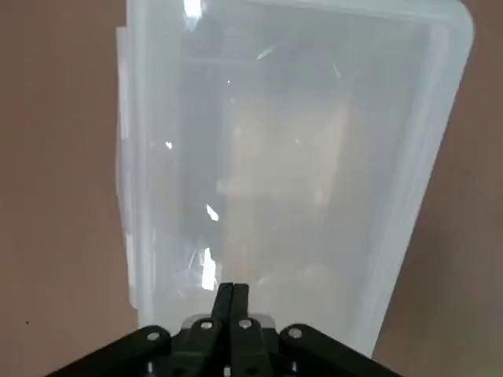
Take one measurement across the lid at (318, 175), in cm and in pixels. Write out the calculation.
Physical size ≈ 28.0 cm
Endpoints: (121, 172), (427, 178)
Size in the image = sqrt((427 - 121)^2 + (178 - 172)^2) = 306 px
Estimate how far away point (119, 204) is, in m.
0.29
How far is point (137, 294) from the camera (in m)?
0.30
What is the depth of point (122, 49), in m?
0.24
